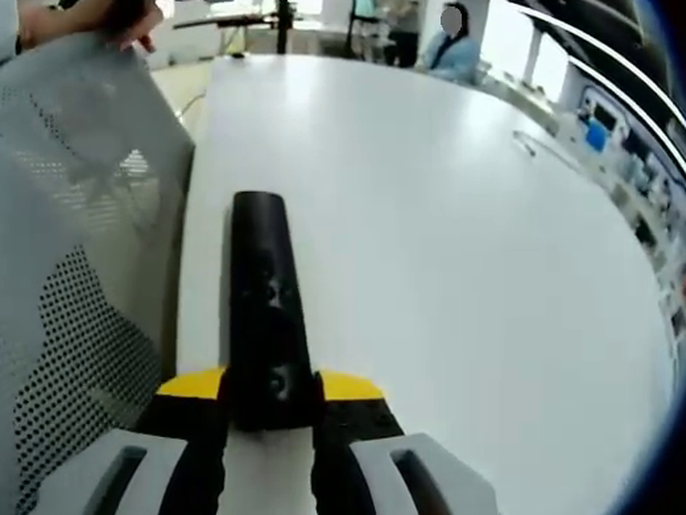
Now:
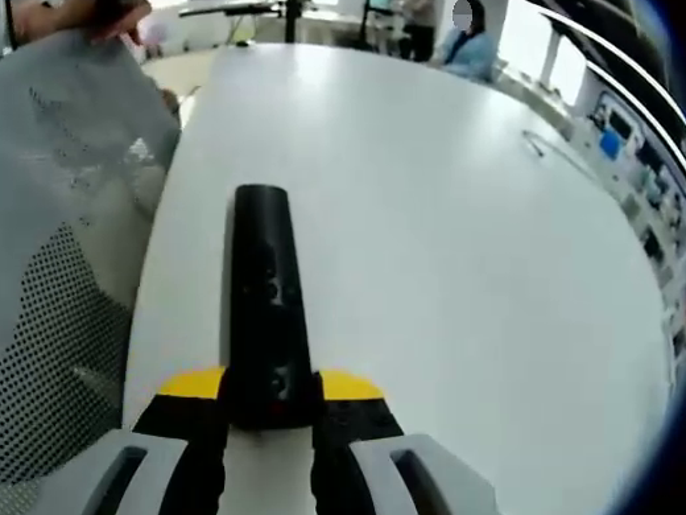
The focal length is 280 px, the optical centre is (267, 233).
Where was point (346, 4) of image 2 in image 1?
[330, 13]
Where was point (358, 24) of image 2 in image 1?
[344, 33]
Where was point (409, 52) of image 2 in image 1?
[394, 58]
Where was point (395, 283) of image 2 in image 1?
[415, 276]
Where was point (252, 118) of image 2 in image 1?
[260, 127]
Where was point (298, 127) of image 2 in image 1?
[306, 135]
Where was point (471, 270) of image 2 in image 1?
[479, 261]
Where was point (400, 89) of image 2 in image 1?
[394, 96]
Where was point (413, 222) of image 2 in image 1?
[423, 221]
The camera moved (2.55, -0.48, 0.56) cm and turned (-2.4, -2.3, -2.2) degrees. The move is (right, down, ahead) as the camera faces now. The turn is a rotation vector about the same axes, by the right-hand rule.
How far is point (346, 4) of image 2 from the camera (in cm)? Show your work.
Match in image 1: (330, 13)
Lens distortion: too large to triangulate
Estimated depth ≈ 228.1 cm
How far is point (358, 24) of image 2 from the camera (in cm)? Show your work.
Match in image 1: (344, 33)
Lens distortion: too large to triangulate
Estimated depth ≈ 149.3 cm
